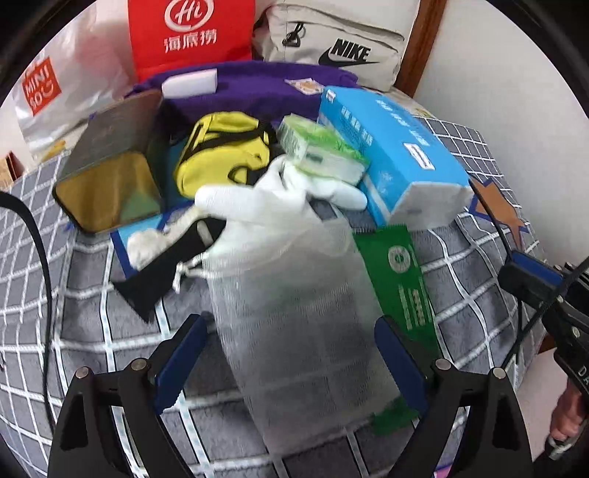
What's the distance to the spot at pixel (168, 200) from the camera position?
Approx. 15.2 cm.
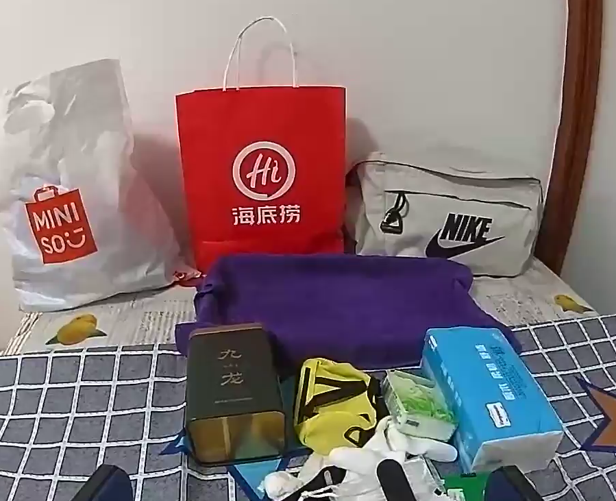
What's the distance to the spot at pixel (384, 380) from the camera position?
Approx. 38.5 cm.
